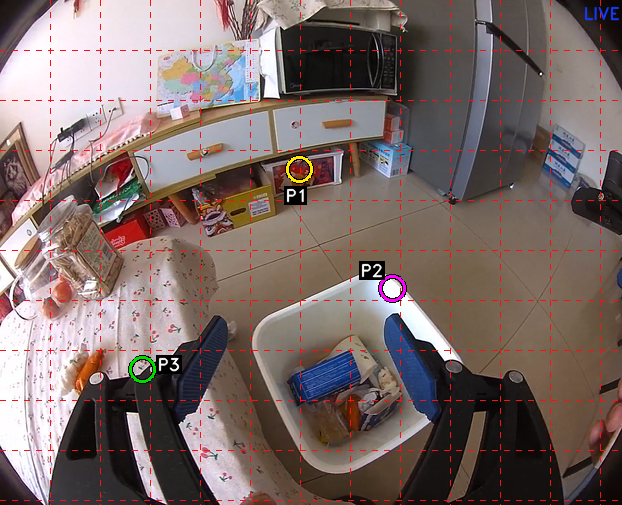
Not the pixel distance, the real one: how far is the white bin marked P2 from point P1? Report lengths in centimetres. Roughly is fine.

73

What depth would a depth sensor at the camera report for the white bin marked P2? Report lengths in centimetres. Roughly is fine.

33

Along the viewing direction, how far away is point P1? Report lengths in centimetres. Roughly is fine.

93

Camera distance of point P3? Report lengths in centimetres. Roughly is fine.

20

